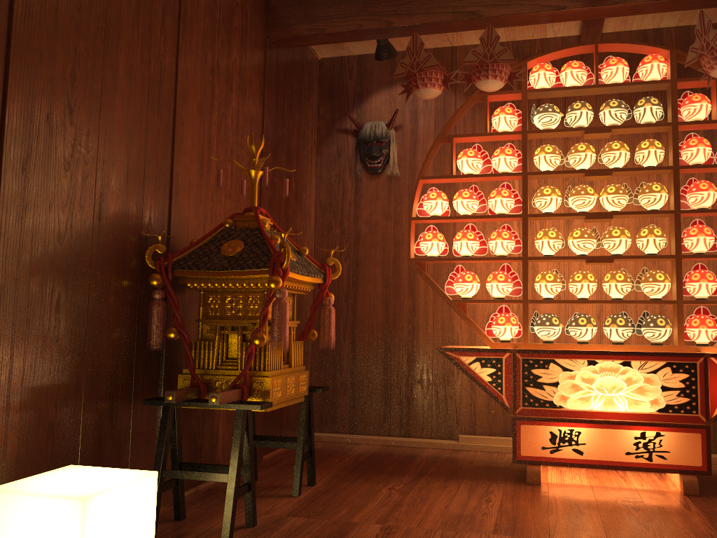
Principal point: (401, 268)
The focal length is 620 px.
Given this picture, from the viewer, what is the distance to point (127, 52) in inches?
89.3

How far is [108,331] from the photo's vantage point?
2158 millimetres

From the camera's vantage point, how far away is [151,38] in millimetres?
2412

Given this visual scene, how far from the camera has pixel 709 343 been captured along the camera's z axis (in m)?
3.51

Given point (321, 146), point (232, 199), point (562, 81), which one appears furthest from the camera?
point (321, 146)

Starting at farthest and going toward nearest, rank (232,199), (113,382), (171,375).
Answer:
(232,199) → (171,375) → (113,382)

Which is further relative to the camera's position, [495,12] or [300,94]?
[300,94]

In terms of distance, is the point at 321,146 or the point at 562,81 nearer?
the point at 562,81

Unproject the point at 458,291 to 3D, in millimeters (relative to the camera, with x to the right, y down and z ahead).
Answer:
(296, 119, 3248)

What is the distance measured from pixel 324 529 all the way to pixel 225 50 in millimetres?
2196

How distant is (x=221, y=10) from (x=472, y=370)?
6.91 ft

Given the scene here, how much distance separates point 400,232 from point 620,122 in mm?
1475

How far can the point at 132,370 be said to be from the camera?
229 cm

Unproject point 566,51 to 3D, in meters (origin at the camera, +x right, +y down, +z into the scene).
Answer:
(0.87, -1.14, 3.25)

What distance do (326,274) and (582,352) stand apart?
49.9 inches

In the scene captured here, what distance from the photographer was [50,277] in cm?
191

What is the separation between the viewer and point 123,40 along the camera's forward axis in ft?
7.38

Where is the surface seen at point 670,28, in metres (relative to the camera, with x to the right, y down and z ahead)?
(1.61, -1.44, 3.72)

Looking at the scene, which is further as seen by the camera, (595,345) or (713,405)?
(595,345)

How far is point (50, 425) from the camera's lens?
1.90 metres

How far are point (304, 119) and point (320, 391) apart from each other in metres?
1.97

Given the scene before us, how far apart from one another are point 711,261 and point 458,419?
5.71ft

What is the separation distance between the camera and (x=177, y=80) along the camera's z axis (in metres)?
2.57
